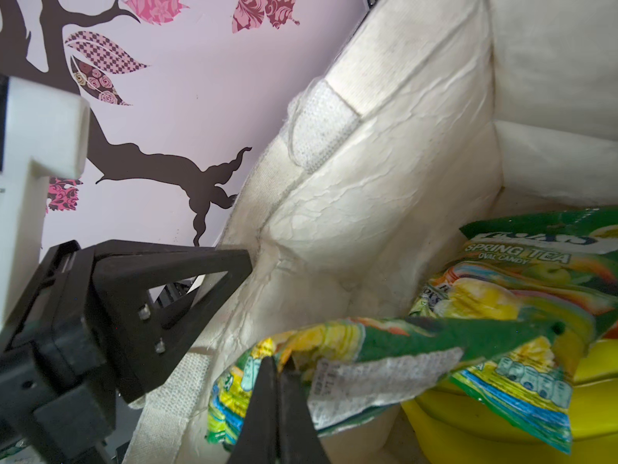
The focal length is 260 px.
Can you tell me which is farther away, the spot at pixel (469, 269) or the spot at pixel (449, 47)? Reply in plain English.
The more distant is the spot at pixel (469, 269).
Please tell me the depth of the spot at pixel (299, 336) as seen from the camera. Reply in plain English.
The spot at pixel (299, 336) sits about 3.7 inches away.
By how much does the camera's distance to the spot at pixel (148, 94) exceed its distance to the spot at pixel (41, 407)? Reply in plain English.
Roughly 11.1 inches.
